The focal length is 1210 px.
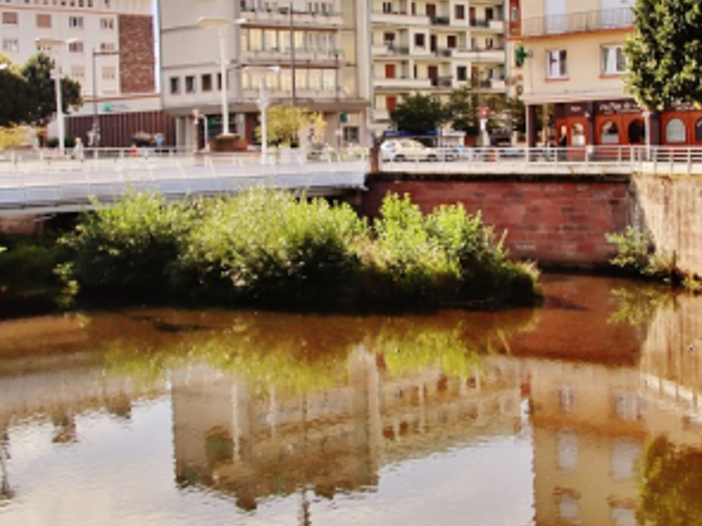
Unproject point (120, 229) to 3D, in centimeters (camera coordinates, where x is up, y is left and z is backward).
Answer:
(103, 698, -3672)

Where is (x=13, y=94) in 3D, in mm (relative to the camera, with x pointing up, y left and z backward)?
(10013, 20010, -71275)

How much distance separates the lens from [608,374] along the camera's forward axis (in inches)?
1027

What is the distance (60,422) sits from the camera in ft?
75.5

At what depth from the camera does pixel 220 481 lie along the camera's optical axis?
18923 millimetres

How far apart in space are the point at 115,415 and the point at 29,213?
15969 mm

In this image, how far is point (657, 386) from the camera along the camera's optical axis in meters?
24.9

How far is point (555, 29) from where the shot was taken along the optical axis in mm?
51061

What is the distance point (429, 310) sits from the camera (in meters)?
33.4

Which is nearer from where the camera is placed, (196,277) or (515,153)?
(196,277)

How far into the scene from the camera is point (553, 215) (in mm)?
40617

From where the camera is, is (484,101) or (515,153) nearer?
(515,153)

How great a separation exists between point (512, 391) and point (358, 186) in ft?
68.1

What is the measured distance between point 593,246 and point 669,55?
6632 mm

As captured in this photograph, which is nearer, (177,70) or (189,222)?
(189,222)

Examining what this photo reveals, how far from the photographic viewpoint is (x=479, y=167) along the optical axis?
43072mm

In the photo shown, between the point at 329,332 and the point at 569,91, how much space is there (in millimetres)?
24657

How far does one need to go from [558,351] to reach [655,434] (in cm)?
713

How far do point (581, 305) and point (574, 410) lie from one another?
10890 mm

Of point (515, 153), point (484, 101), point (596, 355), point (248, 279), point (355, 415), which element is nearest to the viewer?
point (355, 415)

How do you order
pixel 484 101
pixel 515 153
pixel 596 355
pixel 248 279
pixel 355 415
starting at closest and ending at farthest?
1. pixel 355 415
2. pixel 596 355
3. pixel 248 279
4. pixel 515 153
5. pixel 484 101

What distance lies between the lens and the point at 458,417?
22917 mm

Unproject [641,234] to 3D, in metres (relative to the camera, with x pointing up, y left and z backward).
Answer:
(0.92, -9.13, -38.19)
